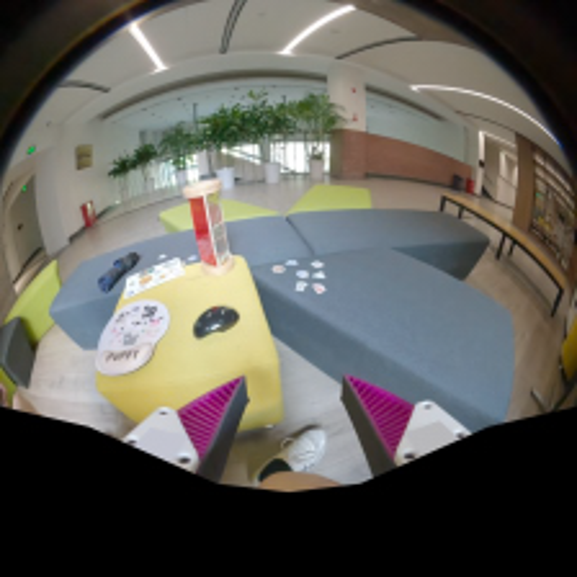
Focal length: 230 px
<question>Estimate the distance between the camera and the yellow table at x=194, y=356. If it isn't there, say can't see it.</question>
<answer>0.390 m.</answer>
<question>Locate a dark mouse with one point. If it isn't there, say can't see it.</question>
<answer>x=217, y=323</answer>
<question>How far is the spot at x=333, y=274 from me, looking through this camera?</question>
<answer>0.674 m.</answer>
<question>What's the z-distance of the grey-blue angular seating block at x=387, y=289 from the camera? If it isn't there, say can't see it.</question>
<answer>0.608 m.</answer>
